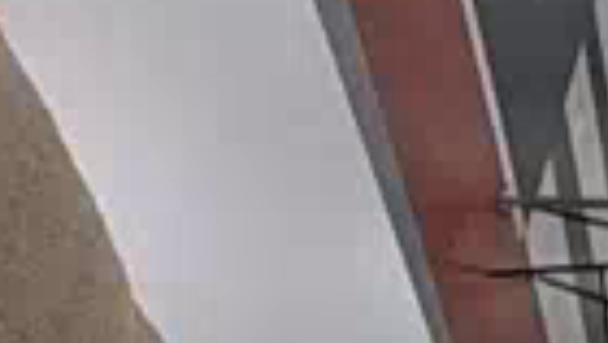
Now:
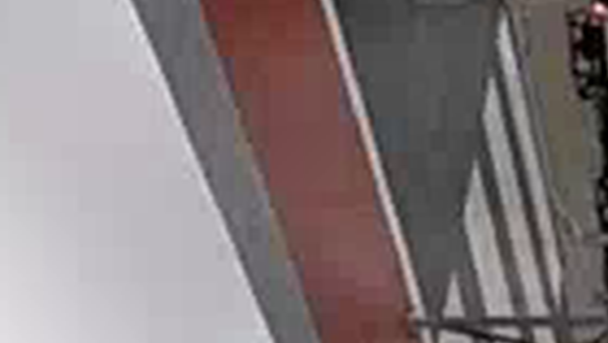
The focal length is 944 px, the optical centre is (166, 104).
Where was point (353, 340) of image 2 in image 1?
[443, 213]
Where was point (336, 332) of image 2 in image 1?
[427, 202]
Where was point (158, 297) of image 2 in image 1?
[263, 72]
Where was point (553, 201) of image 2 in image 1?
out of view
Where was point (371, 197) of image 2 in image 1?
[471, 75]
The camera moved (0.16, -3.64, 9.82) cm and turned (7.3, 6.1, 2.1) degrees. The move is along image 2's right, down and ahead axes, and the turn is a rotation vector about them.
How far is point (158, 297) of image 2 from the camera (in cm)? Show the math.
In image 1: (263, 72)
Lens distortion: small
With the camera's turn undone = (263, 72) rotated by (-7.3, -6.1, -2.1) degrees = (163, 191)
Disparity in y = 191 − 297 = -106 px
Pixels from centre = 191 − 104 = 87 px
Depth = (focal length × move down − pixels from centre × move ahead) / disparity = (944 × (-3.64) − 87 × 9.82) / (-106) = (-3436.16 − 854.34) / (-106) = -4290.5 / (-106) = 40.5 cm
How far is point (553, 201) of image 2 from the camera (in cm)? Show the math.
In image 1: out of view, so can't triangulate
Depth ≈ 632.4 cm
